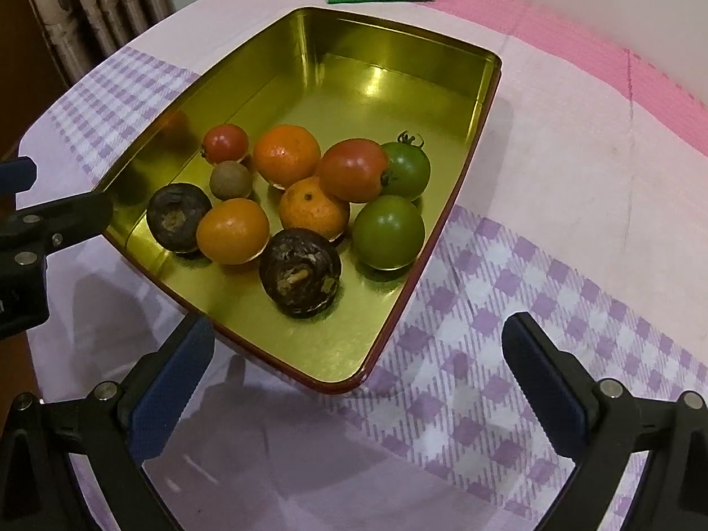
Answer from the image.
Exceeds 70 mm in width: the red-orange tomato near (353, 166)? Reply YES or NO.

NO.

Find the real distance, not the image one, between the red-orange tomato near (353, 166) and the green tomato near (387, 232). A rough figure will do.

approx 34 mm

What depth does the camera see the green tomato near (387, 232) at? A rough figure will do.

Approximately 159 mm.

